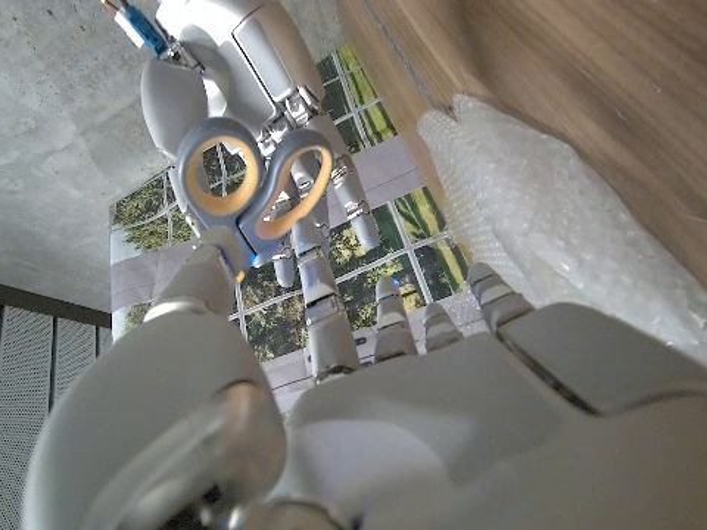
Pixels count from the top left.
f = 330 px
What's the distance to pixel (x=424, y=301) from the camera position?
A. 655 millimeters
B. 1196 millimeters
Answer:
A. 655 millimeters
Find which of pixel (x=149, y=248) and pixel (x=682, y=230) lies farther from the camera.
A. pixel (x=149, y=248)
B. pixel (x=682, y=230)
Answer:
A. pixel (x=149, y=248)
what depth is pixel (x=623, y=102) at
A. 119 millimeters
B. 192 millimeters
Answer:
B. 192 millimeters
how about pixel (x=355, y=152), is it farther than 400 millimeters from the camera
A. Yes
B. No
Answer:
A. Yes
